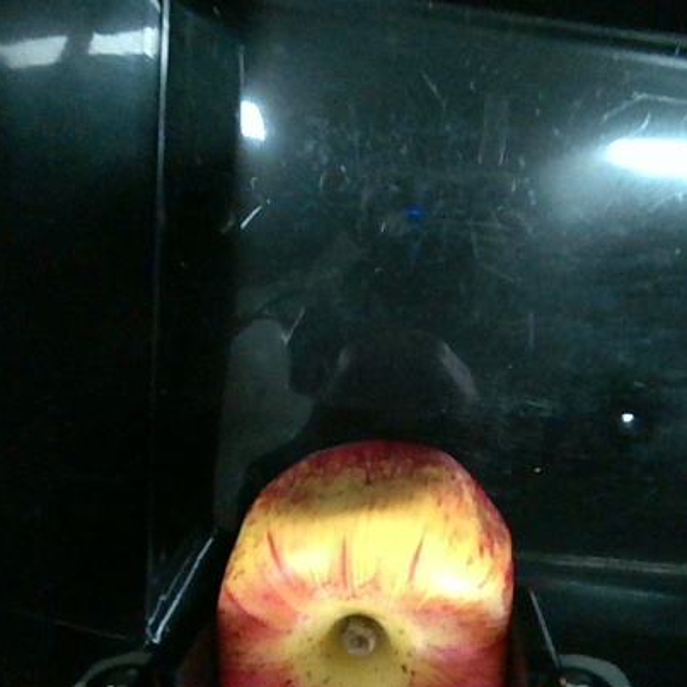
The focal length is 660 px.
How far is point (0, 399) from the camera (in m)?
0.135
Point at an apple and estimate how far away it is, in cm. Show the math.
Position in the image: (365, 599)
Endpoints: (219, 615), (508, 615)
Apparent size = 508 - 219 = 289 px
True size ~ 5.9 cm
Depth = focal length * true size / apparent size = 660 * 5.9 / 289 = 13.5 cm
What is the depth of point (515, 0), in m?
0.169
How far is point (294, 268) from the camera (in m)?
0.197
